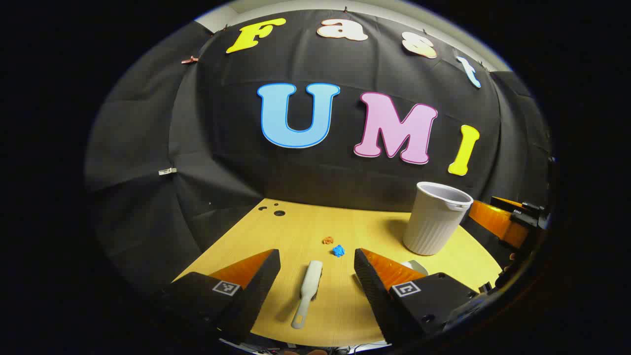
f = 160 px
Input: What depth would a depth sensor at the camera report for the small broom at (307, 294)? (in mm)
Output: 225
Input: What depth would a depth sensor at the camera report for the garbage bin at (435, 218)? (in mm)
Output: 302
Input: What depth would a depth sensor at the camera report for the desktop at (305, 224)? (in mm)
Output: 553
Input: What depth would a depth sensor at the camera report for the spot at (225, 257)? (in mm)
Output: 340
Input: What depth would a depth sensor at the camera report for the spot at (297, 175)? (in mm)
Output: 629
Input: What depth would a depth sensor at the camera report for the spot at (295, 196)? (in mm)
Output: 681
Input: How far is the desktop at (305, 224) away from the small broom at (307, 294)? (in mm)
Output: 334
